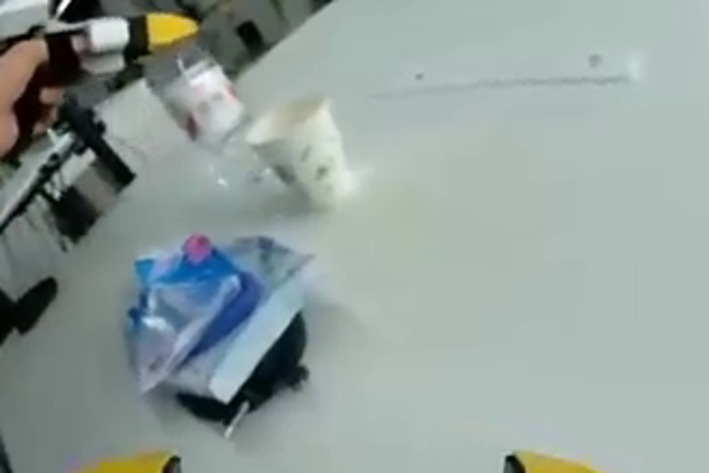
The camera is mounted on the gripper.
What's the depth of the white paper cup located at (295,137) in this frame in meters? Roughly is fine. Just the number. 0.33
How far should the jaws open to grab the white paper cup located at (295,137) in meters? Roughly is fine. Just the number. 0.06
